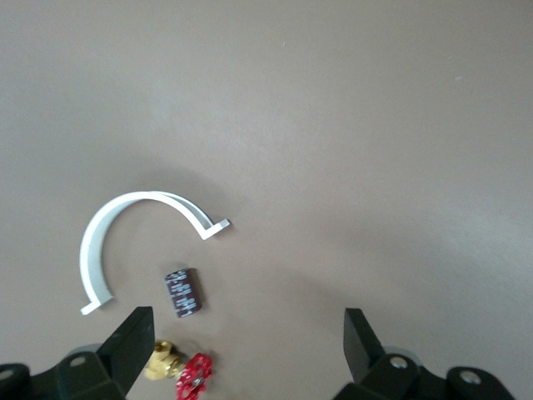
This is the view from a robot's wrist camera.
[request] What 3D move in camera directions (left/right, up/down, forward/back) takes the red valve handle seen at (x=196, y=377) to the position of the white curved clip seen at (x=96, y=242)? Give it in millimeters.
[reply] left: 125, up: 137, forward: 39
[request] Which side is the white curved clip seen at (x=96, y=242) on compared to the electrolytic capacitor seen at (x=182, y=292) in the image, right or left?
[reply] left
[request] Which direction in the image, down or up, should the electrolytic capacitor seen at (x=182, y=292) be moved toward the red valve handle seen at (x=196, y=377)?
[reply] down
